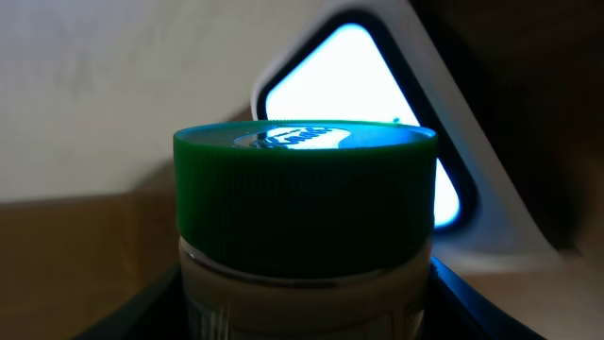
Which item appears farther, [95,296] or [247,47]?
[95,296]

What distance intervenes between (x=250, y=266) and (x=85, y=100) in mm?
261

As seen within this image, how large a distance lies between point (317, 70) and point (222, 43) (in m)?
0.11

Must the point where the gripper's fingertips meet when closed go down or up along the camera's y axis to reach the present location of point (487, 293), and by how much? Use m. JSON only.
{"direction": "down", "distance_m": 0.028}

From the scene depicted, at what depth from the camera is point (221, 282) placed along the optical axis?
66 mm

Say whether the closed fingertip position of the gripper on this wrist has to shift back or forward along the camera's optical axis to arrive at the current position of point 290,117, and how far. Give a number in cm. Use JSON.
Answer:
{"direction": "forward", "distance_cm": 4.1}

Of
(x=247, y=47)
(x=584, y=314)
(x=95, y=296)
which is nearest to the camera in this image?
(x=584, y=314)

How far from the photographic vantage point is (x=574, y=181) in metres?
0.13

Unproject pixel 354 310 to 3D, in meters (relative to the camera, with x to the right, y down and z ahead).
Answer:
(0.012, 0.030, 0.064)

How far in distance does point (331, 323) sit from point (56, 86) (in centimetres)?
25.9

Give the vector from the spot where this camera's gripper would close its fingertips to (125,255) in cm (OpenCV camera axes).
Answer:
(-42.8, 18.0, 65.8)

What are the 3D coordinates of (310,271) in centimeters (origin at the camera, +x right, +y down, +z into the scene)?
(0.2, 2.1, 6.2)

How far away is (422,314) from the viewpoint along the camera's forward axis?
8.0 cm

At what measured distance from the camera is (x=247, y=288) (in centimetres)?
6.4

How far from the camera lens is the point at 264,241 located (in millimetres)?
61

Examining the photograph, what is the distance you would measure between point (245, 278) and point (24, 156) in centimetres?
44.5

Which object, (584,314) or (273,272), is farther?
(584,314)

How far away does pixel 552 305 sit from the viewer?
0.13 metres

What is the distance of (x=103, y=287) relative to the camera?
0.71 m

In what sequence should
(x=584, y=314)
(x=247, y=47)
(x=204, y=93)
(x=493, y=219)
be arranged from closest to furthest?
(x=493, y=219) → (x=584, y=314) → (x=247, y=47) → (x=204, y=93)

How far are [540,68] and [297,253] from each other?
0.14 meters

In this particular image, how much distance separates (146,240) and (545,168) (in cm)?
68.7

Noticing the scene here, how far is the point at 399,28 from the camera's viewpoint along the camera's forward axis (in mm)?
91

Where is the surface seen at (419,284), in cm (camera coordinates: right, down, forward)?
(3.0, 2.9, 7.6)

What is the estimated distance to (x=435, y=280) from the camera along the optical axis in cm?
7.5

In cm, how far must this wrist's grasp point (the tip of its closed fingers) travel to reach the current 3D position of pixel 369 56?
7.6

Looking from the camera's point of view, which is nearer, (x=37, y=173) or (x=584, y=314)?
(x=584, y=314)
